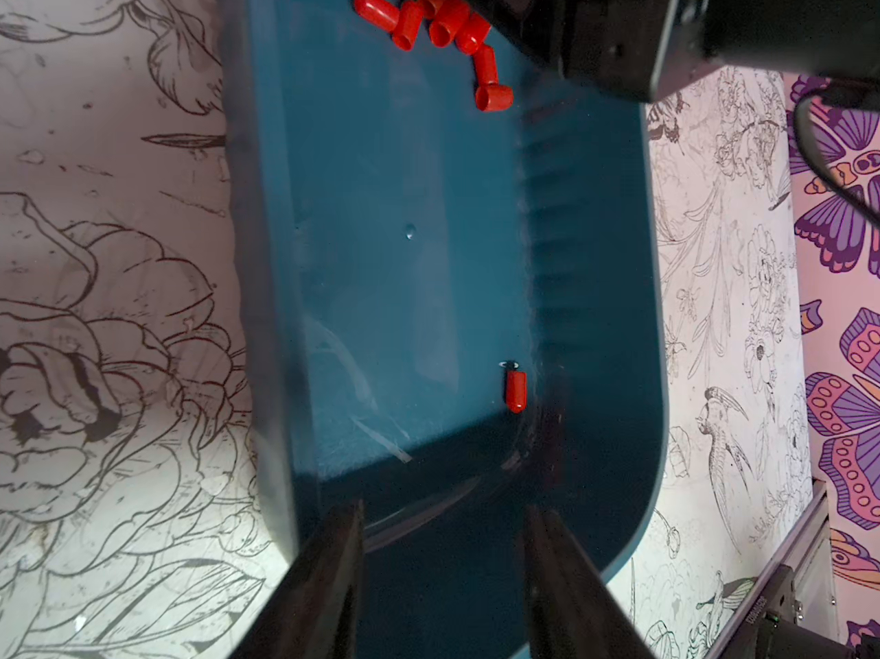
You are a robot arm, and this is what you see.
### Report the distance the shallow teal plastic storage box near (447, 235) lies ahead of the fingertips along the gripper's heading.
123 millimeters

